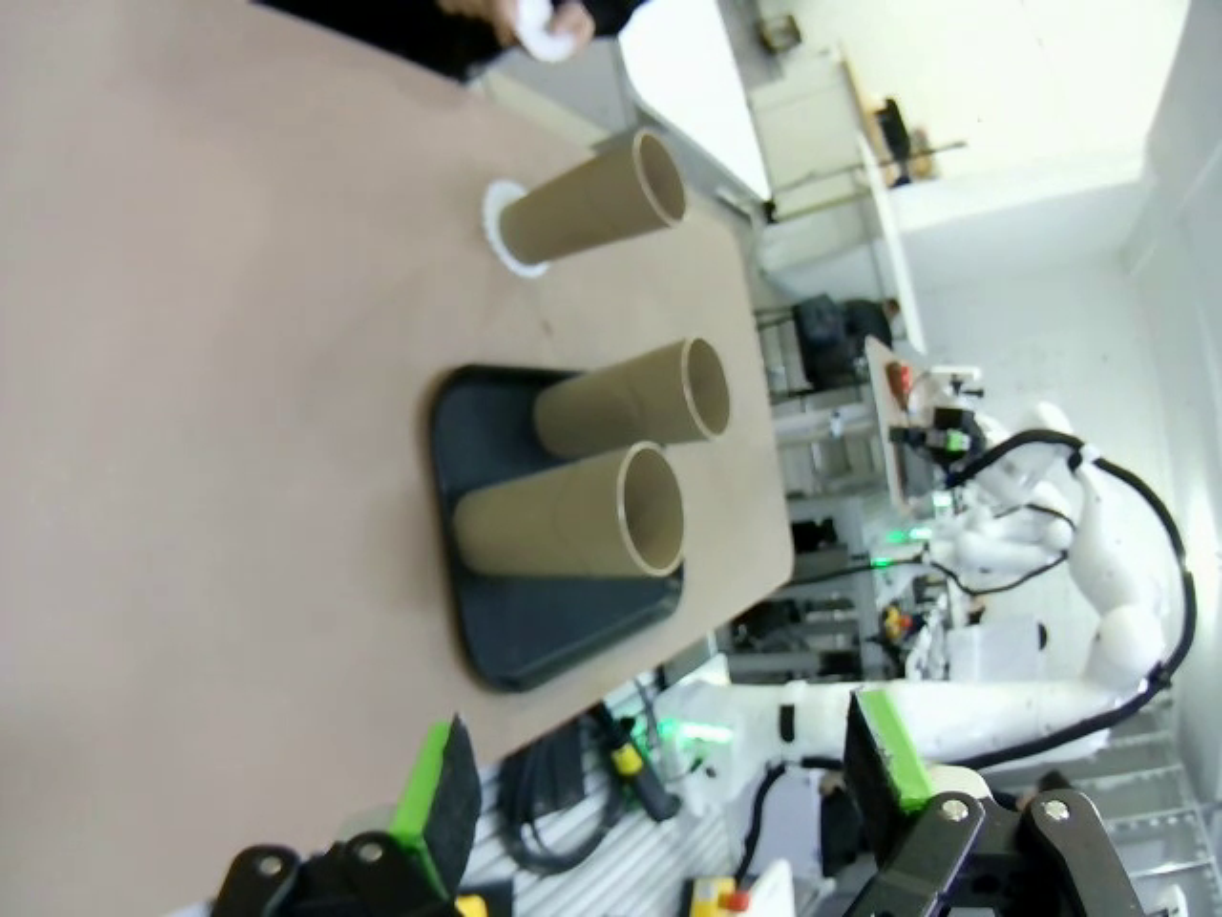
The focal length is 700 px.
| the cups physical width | 7.3 cm |
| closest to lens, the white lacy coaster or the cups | The cups |
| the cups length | 16.7 cm |
